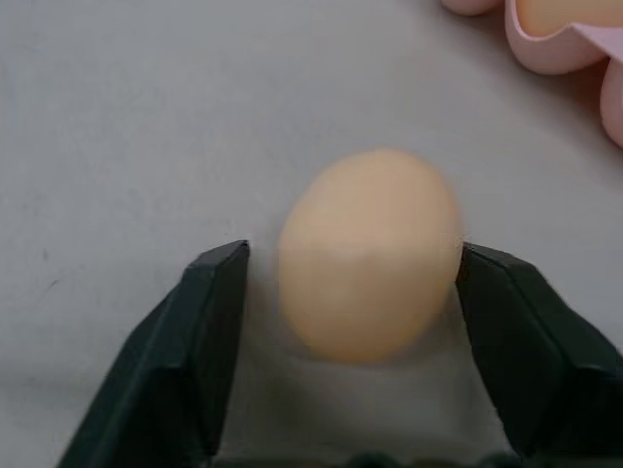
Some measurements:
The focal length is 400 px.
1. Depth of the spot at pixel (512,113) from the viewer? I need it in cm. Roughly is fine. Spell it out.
fourteen centimetres
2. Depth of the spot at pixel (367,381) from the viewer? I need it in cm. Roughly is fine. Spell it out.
nine centimetres
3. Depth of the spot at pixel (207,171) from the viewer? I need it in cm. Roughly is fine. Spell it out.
twelve centimetres
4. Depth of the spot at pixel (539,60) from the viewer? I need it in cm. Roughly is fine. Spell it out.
fourteen centimetres
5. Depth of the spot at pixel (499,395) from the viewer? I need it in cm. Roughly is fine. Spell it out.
eight centimetres
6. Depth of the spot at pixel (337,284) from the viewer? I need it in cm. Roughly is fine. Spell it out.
eight centimetres
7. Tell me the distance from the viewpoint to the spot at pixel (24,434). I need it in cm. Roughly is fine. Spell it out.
eight centimetres
